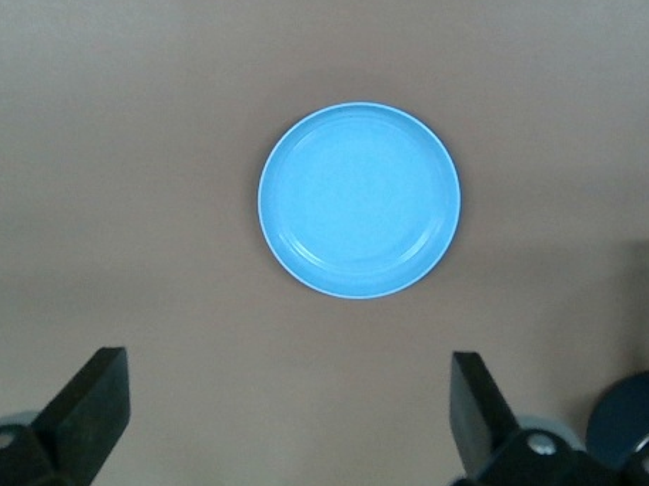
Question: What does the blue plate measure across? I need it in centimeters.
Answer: 19.8 centimeters

